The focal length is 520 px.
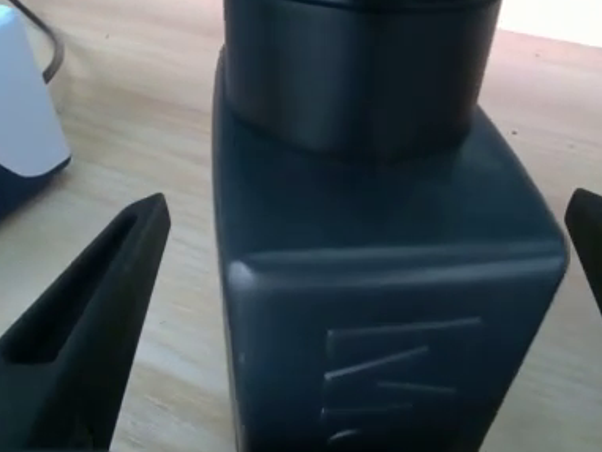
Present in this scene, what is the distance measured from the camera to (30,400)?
7.0 centimetres

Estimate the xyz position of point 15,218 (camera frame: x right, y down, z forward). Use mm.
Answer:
(-110, -3, 210)

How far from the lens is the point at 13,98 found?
19.5 centimetres

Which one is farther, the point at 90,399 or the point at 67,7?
the point at 67,7

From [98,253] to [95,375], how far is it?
24mm

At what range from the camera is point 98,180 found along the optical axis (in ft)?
0.74

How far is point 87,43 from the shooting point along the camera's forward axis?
1.092 feet

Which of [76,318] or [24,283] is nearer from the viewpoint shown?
[76,318]

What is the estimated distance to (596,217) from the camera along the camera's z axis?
10.3cm

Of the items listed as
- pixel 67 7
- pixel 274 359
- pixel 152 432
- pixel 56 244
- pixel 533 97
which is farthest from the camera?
pixel 67 7

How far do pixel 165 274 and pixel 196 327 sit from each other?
2.8cm

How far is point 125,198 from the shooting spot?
0.22 m

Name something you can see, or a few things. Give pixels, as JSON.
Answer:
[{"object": "bottle", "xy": [375, 245]}]

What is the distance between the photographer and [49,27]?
351 millimetres

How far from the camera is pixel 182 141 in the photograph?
9.84 inches

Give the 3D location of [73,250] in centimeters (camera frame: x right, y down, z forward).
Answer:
(-8.2, 0.9, 19.5)

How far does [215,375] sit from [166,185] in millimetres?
98

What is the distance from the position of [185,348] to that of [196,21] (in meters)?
0.27
